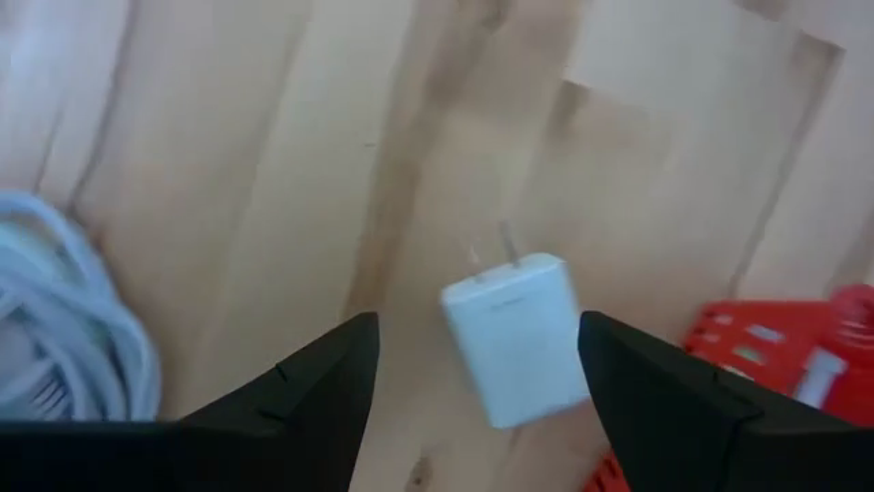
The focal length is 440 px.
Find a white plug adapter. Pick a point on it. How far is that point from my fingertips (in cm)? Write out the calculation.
Where the fingertips would meet: pixel (482, 327), depth ≈ 11.0 cm
White plug adapter: pixel (515, 339), depth ≈ 13.1 cm
Ahead = object depth - fingertip depth = 13.1 - 11.0 = 2.1 cm
Right of the fingertips ≈ 1.2 cm
Down from the fingertips ≈ 0.7 cm
Distance = √(ahead² + right² + down²) = √(2.1² + 1.2² + 0.7²) = 2.5 cm
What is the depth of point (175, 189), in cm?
15.0
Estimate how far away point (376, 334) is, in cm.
10.2
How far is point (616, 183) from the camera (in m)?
0.153
